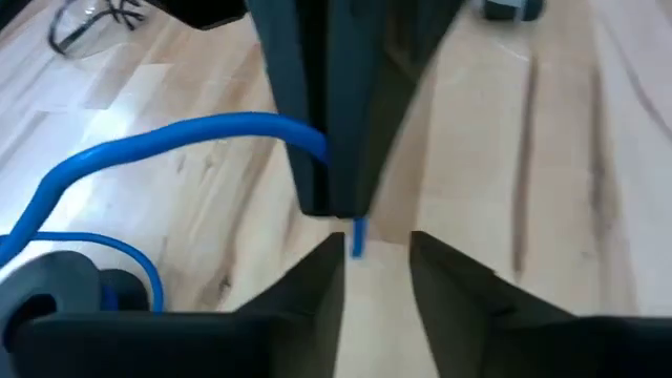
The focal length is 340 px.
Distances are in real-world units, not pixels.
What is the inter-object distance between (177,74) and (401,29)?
0.890 ft

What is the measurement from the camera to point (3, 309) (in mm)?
157

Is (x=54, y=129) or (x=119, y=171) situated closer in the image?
(x=119, y=171)

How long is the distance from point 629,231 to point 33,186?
379 millimetres

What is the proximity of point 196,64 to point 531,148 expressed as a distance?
0.261 metres

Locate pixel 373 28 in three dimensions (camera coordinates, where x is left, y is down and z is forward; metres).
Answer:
(-0.007, -0.032, 0.065)

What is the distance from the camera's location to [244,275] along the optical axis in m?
0.179

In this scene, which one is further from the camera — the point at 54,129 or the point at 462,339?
the point at 54,129

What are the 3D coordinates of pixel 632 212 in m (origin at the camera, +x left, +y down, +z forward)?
(-0.130, 0.009, 0.149)

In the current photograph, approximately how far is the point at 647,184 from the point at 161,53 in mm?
364

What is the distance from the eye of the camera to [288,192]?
0.650ft

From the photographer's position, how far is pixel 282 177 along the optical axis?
0.670ft

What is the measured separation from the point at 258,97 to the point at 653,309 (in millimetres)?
243

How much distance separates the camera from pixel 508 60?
0.208 m

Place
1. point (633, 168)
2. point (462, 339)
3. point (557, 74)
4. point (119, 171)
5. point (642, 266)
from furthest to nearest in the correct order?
point (119, 171)
point (557, 74)
point (633, 168)
point (642, 266)
point (462, 339)

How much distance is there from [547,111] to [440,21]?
0.136 metres

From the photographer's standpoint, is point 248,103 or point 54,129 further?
point 54,129

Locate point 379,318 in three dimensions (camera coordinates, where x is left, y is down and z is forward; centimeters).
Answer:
(-1.8, 5.7, 15.2)

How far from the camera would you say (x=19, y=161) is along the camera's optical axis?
27.9cm

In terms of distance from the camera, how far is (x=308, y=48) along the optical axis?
0.074m

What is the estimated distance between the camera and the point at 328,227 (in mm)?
181

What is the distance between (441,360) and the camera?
77mm

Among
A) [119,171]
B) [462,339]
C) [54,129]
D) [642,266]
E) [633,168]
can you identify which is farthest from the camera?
[54,129]
